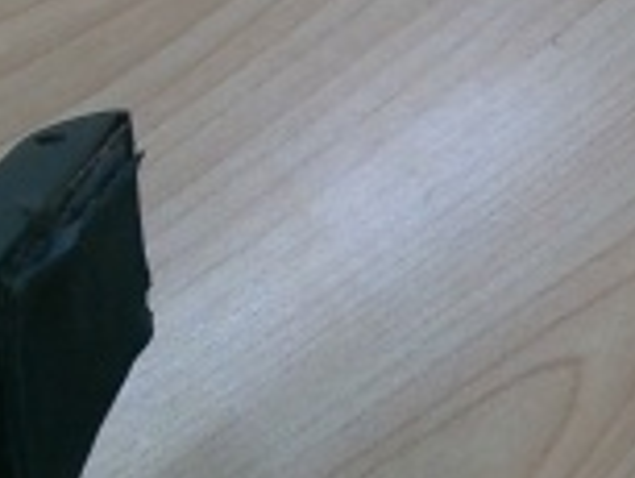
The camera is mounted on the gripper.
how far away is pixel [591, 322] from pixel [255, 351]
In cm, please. around 6.2 cm
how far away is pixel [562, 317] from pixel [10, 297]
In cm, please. around 11.6 cm
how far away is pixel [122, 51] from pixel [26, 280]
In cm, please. around 11.7 cm
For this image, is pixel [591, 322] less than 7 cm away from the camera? no
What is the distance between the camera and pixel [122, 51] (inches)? around 7.3 in
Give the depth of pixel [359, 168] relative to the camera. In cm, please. around 17.7 cm
